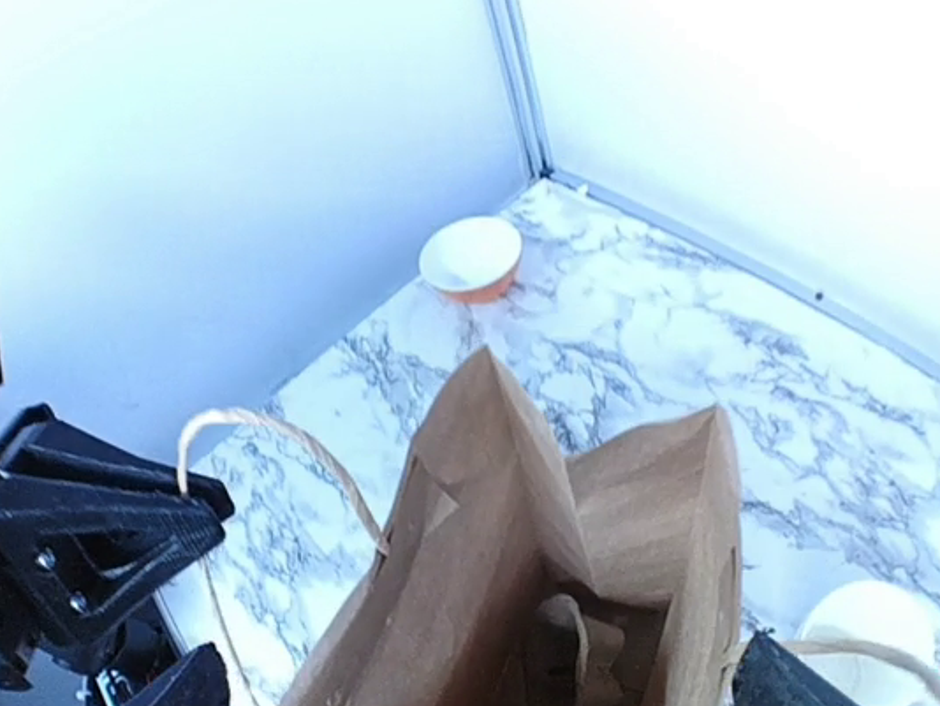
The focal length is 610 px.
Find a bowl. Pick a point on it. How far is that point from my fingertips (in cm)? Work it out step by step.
Where the fingertips would meet: pixel (482, 686), depth ~ 9.4 cm
Bowl: pixel (469, 259), depth ~ 70.9 cm
Forward = object depth - fingertip depth = 70.9 - 9.4 = 61.5 cm
Right of the fingertips ~ -1.0 cm
Down from the fingertips ~ -19.2 cm
Straight-line distance = sqrt(forward**2 + right**2 + down**2) = sqrt(61.5**2 + (-1.0)**2 + (-19.2)**2) = 64.4 cm
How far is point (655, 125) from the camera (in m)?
0.644
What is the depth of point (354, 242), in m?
0.725
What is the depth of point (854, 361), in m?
0.530
